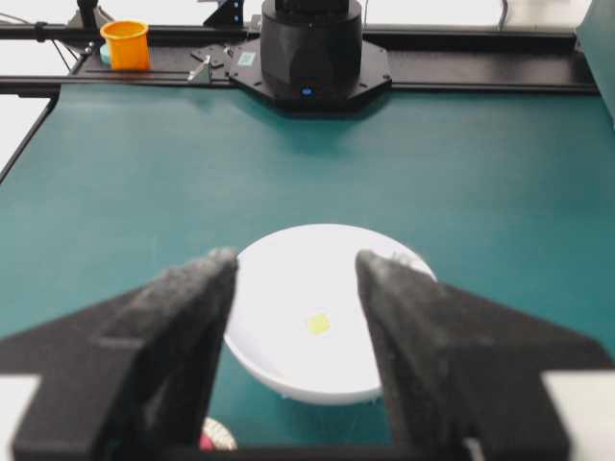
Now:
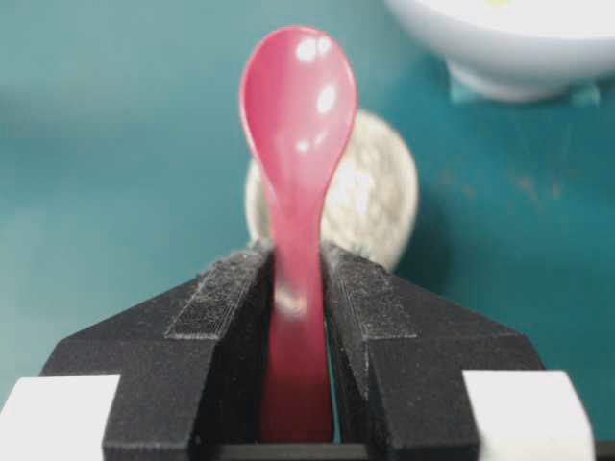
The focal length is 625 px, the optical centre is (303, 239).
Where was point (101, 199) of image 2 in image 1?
out of view
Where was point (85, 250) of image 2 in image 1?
out of view
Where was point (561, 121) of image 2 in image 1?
[348, 416]
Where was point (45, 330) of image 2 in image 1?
out of view
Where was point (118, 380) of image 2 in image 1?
on the gripper
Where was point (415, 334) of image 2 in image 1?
on the gripper
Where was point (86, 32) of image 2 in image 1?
[30, 324]
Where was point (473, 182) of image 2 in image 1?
out of view
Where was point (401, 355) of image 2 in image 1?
on the gripper
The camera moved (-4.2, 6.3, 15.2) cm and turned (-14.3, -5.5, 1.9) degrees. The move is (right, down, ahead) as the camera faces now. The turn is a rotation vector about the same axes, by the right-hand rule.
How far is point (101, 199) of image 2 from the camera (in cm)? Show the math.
In image 1: out of view, so can't triangulate
Depth by eye ~ 27.1 cm
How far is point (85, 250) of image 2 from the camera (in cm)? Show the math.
In image 1: out of view, so can't triangulate
Depth by eye ~ 25.5 cm
